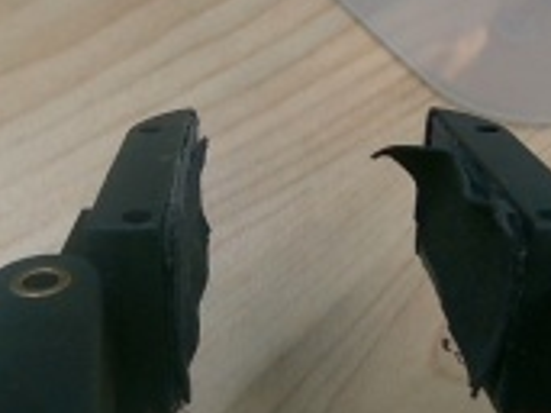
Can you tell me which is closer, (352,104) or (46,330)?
(46,330)

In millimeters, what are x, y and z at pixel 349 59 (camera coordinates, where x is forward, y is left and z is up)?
(165, -17, 35)

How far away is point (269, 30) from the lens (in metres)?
0.169

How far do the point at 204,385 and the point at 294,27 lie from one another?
8.8cm

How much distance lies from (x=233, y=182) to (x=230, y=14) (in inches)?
1.85

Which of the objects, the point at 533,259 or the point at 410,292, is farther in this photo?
the point at 410,292

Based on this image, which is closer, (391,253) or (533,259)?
(533,259)

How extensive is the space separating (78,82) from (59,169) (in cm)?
2.3

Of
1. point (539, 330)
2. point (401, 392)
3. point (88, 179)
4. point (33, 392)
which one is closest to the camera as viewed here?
point (33, 392)

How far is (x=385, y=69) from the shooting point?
6.42 inches

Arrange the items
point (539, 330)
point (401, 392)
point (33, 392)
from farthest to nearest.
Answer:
point (401, 392), point (539, 330), point (33, 392)

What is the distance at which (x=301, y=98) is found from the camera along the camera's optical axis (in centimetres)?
16.0

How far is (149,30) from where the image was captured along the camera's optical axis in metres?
0.171

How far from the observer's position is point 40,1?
176 mm

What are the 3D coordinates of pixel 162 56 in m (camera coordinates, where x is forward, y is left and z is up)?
(0.167, 0.027, 0.036)

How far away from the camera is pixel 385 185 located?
0.150 m

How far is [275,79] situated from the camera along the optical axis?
0.163 m

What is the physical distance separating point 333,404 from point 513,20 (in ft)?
0.331

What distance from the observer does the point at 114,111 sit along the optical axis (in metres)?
0.160

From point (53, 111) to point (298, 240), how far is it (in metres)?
0.065

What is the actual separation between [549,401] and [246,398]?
60mm

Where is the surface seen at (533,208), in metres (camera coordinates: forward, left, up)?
(0.081, -0.030, 0.000)

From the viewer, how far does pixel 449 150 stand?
3.98 inches
